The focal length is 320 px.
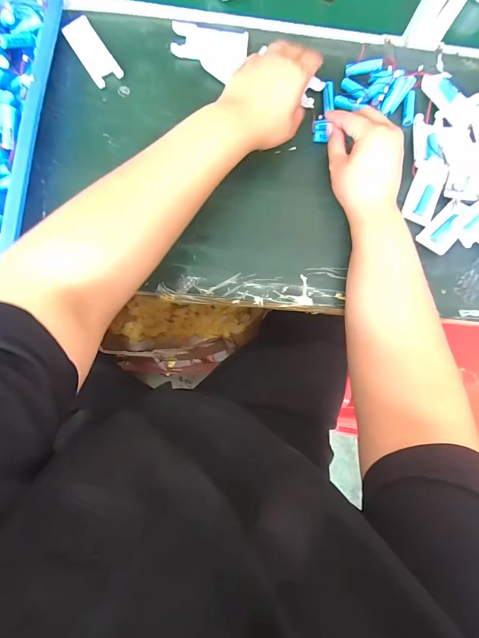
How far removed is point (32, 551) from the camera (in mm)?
153

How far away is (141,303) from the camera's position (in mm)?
788

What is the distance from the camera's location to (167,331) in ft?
2.655

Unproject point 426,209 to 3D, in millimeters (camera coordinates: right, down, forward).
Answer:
(251, -147, 423)

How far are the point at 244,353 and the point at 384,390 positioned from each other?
0.893 feet

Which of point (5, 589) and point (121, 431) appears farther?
point (121, 431)

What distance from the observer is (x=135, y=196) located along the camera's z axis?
0.292 m

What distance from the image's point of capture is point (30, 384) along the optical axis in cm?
20.9

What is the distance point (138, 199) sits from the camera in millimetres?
293

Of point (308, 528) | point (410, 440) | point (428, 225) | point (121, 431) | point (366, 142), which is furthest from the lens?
point (428, 225)

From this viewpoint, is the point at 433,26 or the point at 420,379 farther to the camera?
the point at 433,26

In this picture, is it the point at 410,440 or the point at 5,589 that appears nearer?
the point at 5,589

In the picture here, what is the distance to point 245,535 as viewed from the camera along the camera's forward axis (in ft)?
0.725

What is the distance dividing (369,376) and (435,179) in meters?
0.291

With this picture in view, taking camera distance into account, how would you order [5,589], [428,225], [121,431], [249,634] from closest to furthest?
[5,589] < [249,634] < [121,431] < [428,225]

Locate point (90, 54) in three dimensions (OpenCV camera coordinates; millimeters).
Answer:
(-205, -362, 433)

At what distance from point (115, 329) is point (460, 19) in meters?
0.929

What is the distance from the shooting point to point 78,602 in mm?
149

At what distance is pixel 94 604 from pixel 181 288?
0.977 ft

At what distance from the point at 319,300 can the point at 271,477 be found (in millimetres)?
215

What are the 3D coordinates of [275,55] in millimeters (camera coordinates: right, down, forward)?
(40, -297, 356)

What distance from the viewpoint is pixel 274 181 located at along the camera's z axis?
42.4cm

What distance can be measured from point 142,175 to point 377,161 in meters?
0.255
